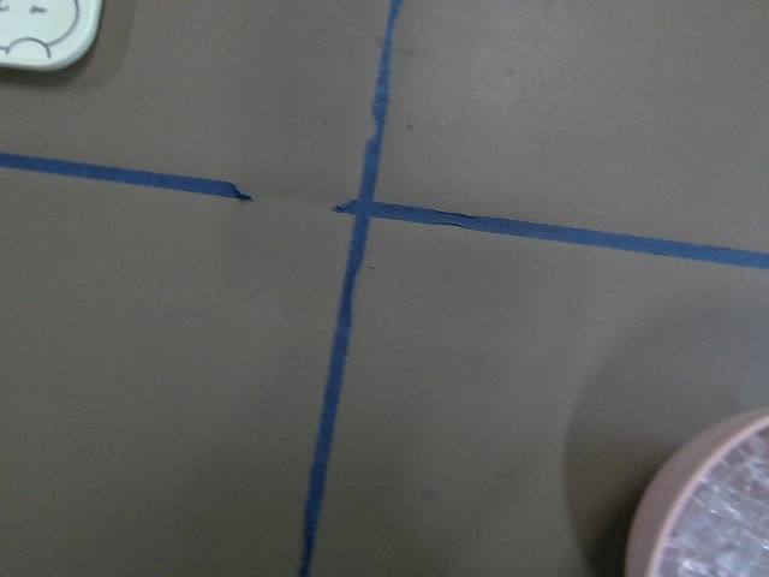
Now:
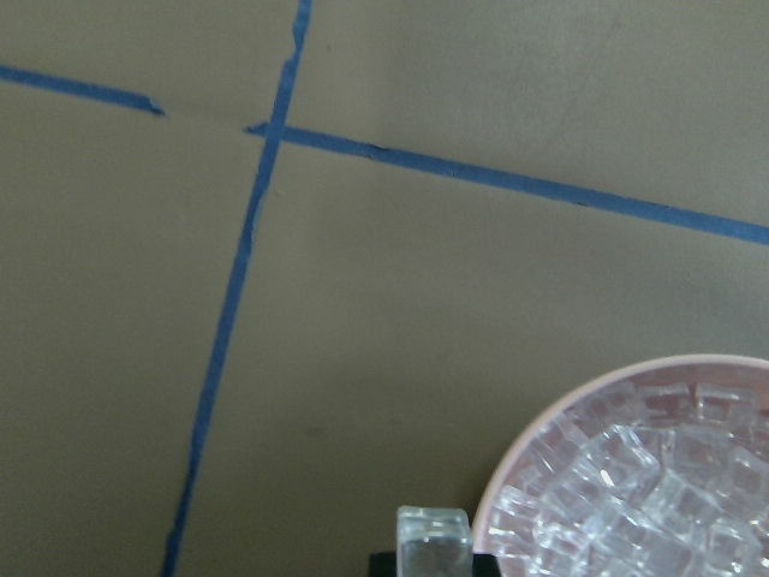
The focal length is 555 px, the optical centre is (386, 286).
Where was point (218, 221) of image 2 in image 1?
[315, 298]
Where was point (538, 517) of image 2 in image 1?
[680, 560]
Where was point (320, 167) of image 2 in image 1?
[411, 239]
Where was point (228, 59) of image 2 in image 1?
[311, 142]
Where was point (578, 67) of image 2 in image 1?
[643, 130]
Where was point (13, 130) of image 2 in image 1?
[97, 223]
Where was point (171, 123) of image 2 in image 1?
[259, 207]
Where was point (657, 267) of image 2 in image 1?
[737, 308]
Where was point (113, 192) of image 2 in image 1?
[206, 278]
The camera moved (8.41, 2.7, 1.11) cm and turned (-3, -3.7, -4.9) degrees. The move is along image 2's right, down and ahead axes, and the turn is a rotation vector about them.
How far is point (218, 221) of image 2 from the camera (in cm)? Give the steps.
Same point in image 1: (315, 298)
Lens distortion: small
With the camera's turn undone = (315, 298) rotated by (3, 3.7, 4.9) degrees = (352, 264)
Parallax in x = 352 - 218 = 134 px
Pixels from centre = 352 - 386 = -34 px
Depth = (focal length * move right - pixels from centre * move ahead) / parallax = (555 * 8.41 - (-34) * 1.11) / 134 = (4667.55 - (-37.74)) / 134 = 4705.29 / 134 = 35.1 cm
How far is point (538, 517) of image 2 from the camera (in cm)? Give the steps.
Same point in image 1: (680, 560)
Lens distortion: small
With the camera's turn undone = (680, 560) rotated by (3, 3.7, 4.9) degrees = (695, 559)
Parallax in x = 695 - 538 = 157 px
Pixels from centre = 695 - 386 = 309 px
Depth = (focal length * move right - pixels from centre * move ahead) / parallax = (555 * 8.41 - 309 * 1.11) / 157 = (4667.55 - 342.99) / 157 = 4324.56 / 157 = 27.5 cm
